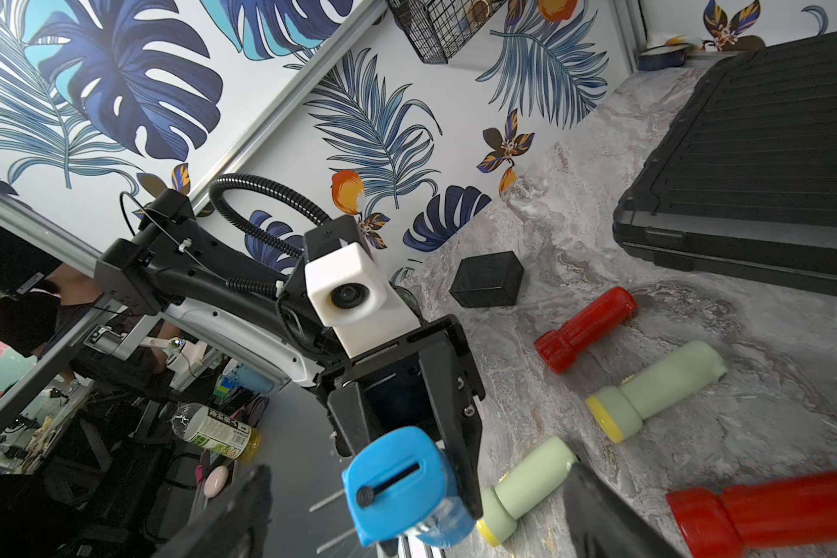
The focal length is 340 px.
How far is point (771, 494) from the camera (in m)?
0.243
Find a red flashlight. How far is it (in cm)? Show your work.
Location: (613, 307)
Endpoints: (544, 360), (628, 293)
Size in the image = √((628 − 544)² + (360 − 293)²) = 107 px
True size ≈ 12.2 cm
Depth = focal length × true size ÷ size in the image = 340 × 12.2 ÷ 107 = 38.8 cm
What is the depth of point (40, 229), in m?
0.571
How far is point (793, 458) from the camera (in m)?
0.271
